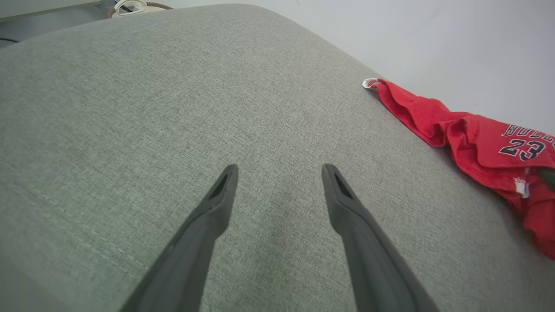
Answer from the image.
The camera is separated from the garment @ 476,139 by 21.4 cm.
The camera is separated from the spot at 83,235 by 10.6 cm.
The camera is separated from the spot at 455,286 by 14.3 cm.
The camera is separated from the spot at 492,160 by 20.9 cm.
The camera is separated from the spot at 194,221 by 7.2 cm.
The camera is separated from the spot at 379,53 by 51.0 cm.
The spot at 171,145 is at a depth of 14.0 cm.
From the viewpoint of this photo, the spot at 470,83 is 47.0 cm away.
